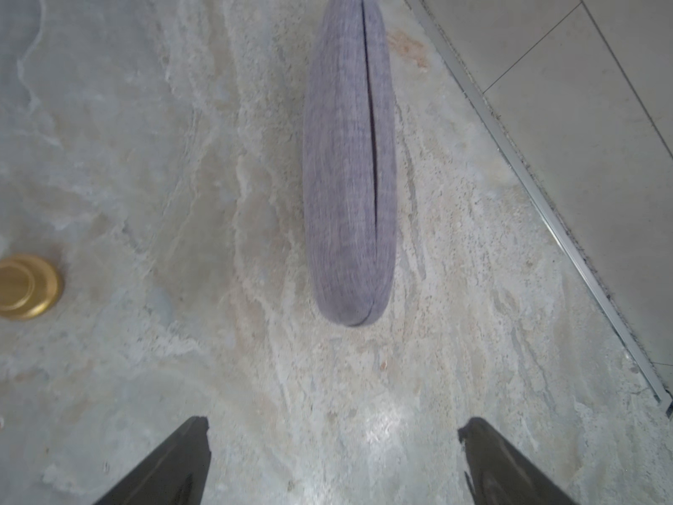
From the lens, the point at column 446, row 313 is about 20 centimetres away.
From the viewpoint of this photo, the point at column 224, row 137 is 18 centimetres away.
The point at column 345, row 217 has a depth from the camera of 12 centimetres.
Judging by eye, the point at column 649, row 120 is 21 centimetres from the camera.
From the lens, the point at column 43, row 271 is about 13 centimetres away.
In this image, the depth of the point at column 11, row 322 is roughly 14 centimetres.
